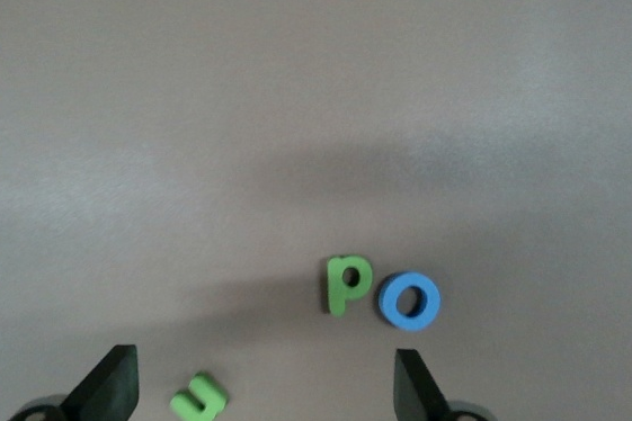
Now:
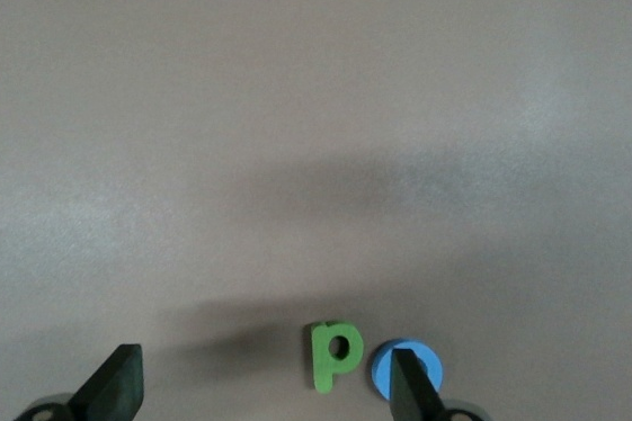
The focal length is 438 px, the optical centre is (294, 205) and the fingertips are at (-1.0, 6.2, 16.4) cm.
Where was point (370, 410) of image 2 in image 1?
[378, 333]
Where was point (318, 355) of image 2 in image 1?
[332, 283]
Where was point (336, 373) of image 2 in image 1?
[348, 299]
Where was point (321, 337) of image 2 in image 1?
[335, 268]
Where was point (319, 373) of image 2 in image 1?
[333, 299]
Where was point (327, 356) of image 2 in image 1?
[340, 284]
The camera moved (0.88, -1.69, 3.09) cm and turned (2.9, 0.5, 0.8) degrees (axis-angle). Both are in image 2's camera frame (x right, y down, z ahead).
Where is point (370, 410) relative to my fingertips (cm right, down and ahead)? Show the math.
Same point in image 1: (378, 333)
Lens distortion: small
Corrected for the turn = (378, 333) rotated by (-2.9, -0.5, -0.8) degrees = (377, 356)
Parallax in y = 356 − 410 = -54 px
Pixels from centre = 356 − 205 = 151 px
Depth = (focal length × move down − pixels from centre × move ahead) / parallax = (438 × (-1.69) − 151 × 3.09) / (-54) = (-740.22 − 466.59) / (-54) = -1206.81 / (-54) = 22.3 cm
Right of the camera = (x − centre x) × depth / focal length = (370 − 294) × 22.3 / 438 = 3.9 cm
Down from the camera = (y − centre y) × depth / focal length = (410 − 205) × 22.3 / 438 = 10.4 cm
From the fingertips = (right, down, depth) − fingertips = (3.9, 10.4, 22.3) − (-1.0, 6.2, 16.4) = (4.9, 4.2, 5.9) cm
Would closing now pinch that exact spot? no
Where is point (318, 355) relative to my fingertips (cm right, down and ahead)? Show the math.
Same point in image 1: (332, 283)
Lens distortion: small
Corrected for the turn = (332, 283) rotated by (-2.9, -0.5, -0.8) degrees = (330, 306)
Parallax in y = 306 − 355 = -49 px
Pixels from centre = 306 − 205 = 101 px
Depth = (focal length × move down − pixels from centre × move ahead) / parallax = (438 × (-1.69) − 101 × 3.09) / (-49) = (-740.22 − 312.09) / (-49) = -1052.31 / (-49) = 21.5 cm
Right of the camera = (x − centre x) × depth / focal length = (318 − 294) × 21.5 / 438 = 1.2 cm
Down from the camera = (y − centre y) × depth / focal length = (355 − 205) × 21.5 / 438 = 7.4 cm
From the fingertips = (right, down, depth) − fingertips = (1.2, 7.4, 21.5) − (-1.0, 6.2, 16.4) = (2.2, 1.2, 5.1) cm
Would closing now pinch that exact spot? no
